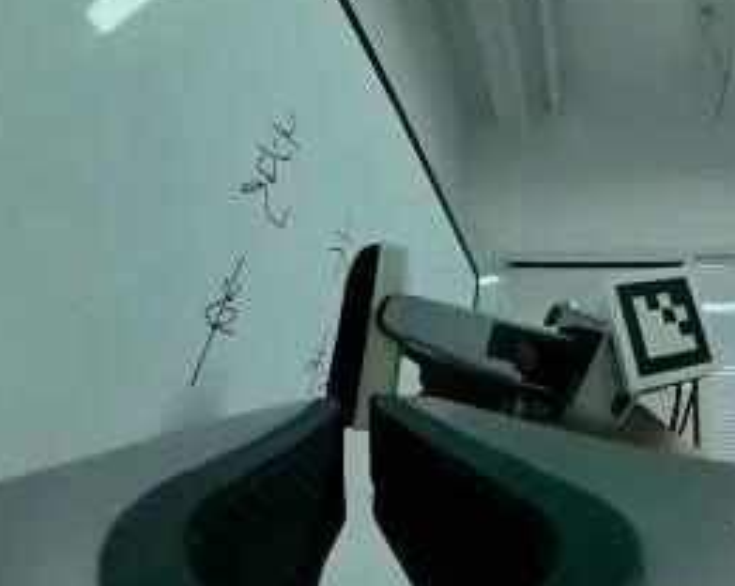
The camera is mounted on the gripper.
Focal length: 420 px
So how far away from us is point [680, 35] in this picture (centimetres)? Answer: 190.5
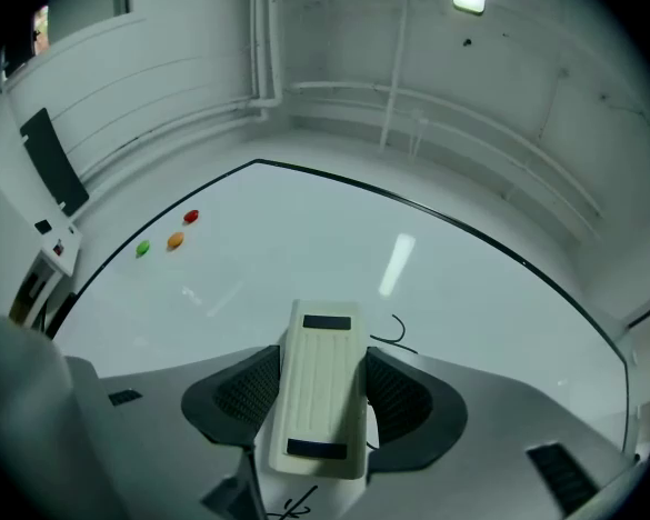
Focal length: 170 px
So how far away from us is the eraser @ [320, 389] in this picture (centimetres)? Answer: 7.7
